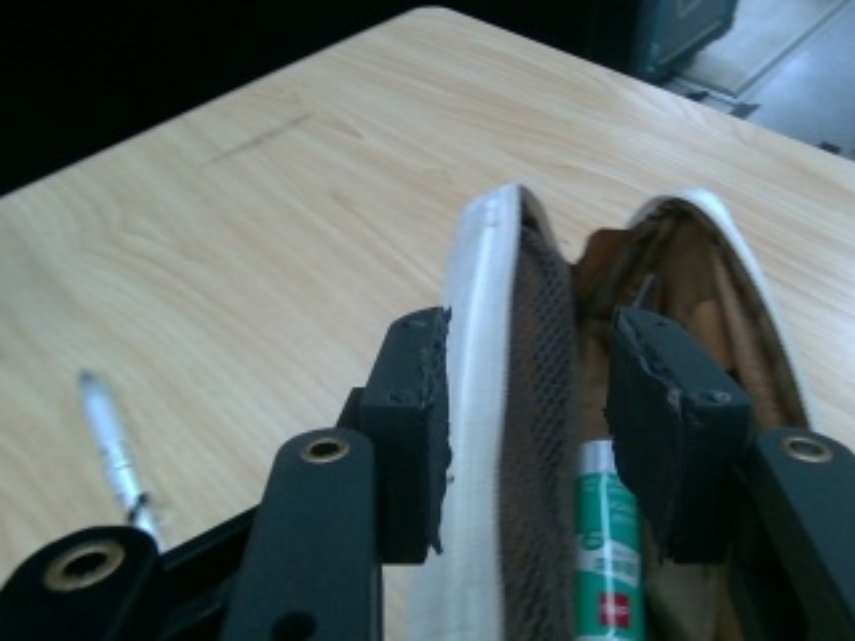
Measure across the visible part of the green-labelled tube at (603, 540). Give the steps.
Physical span ≈ 2.1 cm
Edges: (578, 540), (639, 540)
Span in the image = 639 - 578 = 61 px
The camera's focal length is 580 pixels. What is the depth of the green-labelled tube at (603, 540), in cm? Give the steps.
Depth = focal length × physical span / span in the image = 580 × 2.1 / 61 = 20.0 cm
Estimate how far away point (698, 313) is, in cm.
18.6
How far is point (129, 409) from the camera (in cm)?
27.0
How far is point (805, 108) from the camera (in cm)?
159.3
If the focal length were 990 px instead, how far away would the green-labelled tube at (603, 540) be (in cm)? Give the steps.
Depth = focal length × physical span / span in the image = 990 × 2.1 / 61 = 34.1 cm
